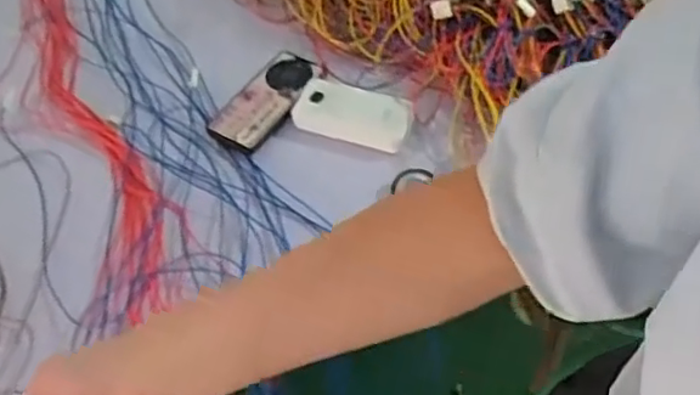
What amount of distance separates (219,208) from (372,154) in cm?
18.9

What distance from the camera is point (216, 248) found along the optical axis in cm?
78.1

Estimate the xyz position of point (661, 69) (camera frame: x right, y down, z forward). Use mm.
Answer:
(120, -49, 265)

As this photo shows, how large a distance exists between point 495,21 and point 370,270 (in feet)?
1.640

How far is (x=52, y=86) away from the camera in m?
0.924

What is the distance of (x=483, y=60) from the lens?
80.0 cm

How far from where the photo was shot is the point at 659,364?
0.880ft

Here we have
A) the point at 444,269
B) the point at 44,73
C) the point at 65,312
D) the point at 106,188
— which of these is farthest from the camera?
the point at 44,73

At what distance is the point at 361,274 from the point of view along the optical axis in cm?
42.4

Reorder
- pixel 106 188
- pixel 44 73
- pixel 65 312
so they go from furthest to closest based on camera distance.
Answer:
pixel 44 73 > pixel 106 188 > pixel 65 312

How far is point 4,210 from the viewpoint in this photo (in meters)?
0.833

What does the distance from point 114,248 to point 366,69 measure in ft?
1.235

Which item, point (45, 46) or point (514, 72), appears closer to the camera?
point (514, 72)

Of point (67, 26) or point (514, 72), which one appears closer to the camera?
point (514, 72)

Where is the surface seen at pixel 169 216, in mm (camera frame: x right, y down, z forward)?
(-205, 22, 803)

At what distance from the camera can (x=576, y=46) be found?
0.806m

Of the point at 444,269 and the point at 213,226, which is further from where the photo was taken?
the point at 213,226

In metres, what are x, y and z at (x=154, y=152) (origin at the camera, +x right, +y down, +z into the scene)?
(-0.236, -0.055, 0.855)

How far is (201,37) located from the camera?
0.954m

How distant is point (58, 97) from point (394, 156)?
17.43 inches

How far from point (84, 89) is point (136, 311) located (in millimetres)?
351

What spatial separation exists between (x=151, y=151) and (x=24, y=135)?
0.169 metres

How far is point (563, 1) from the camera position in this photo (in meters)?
0.812
